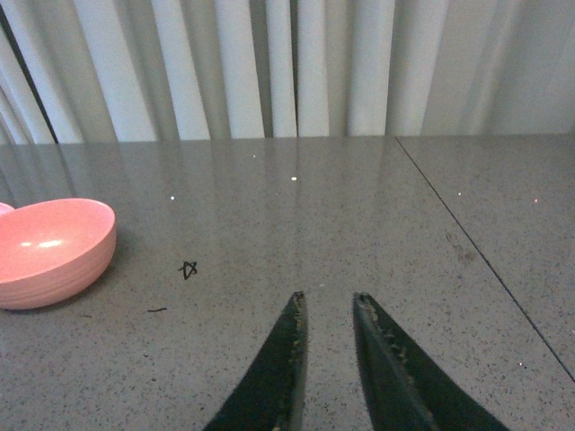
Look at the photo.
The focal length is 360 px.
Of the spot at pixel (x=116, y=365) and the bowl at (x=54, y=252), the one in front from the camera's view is the spot at pixel (x=116, y=365).
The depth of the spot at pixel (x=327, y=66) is 25.9 in.
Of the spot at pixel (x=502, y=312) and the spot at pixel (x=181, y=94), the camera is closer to the spot at pixel (x=502, y=312).
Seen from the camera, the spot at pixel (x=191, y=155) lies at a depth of 25.1 in.
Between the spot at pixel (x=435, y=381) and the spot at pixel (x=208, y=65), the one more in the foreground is the spot at pixel (x=435, y=381).
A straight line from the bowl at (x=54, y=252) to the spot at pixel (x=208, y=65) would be 17.3 in long.
